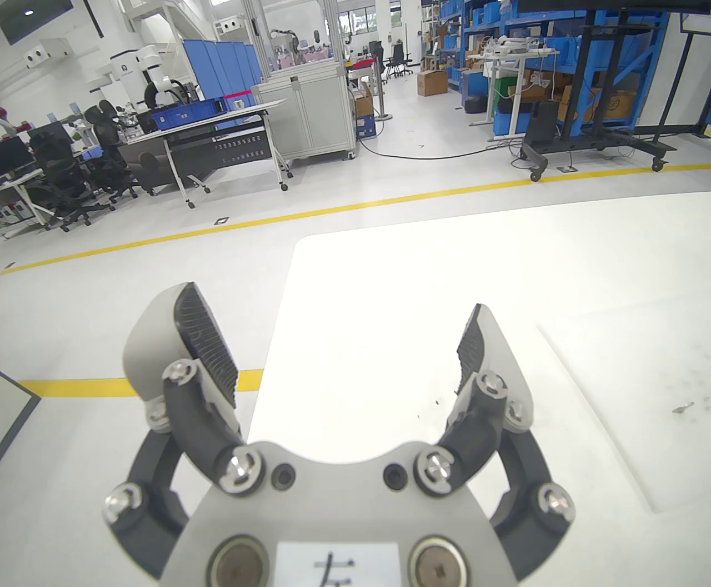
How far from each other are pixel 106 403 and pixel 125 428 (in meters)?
0.225

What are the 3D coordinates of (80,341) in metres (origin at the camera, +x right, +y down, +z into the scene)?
(-1.700, 0.301, 1.603)

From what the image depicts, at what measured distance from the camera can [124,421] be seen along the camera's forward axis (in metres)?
1.165

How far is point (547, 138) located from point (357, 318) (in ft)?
8.609

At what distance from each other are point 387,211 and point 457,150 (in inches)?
53.72

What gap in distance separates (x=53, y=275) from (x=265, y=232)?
2160 millimetres

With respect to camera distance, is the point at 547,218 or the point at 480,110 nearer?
the point at 547,218

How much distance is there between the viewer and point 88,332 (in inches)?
64.72

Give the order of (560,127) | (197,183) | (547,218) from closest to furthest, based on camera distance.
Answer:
(547,218), (560,127), (197,183)

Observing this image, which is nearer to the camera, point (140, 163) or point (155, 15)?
point (140, 163)

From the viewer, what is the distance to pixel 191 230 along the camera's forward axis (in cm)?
238.8

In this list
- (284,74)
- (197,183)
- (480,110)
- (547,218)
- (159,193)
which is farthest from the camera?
(480,110)

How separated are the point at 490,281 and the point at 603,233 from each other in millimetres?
224

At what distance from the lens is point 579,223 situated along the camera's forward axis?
431mm

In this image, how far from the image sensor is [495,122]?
2.690 metres

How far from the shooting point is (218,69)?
18.529 feet

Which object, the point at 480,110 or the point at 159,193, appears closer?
the point at 159,193

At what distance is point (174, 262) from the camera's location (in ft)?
6.710

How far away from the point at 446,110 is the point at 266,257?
4.016 meters

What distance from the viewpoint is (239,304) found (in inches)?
61.48

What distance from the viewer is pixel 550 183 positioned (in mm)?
1911

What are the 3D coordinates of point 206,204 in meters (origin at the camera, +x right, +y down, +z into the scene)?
(-1.473, -0.952, 2.774)

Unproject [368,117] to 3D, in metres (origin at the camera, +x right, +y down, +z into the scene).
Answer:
(0.310, -2.340, 3.461)
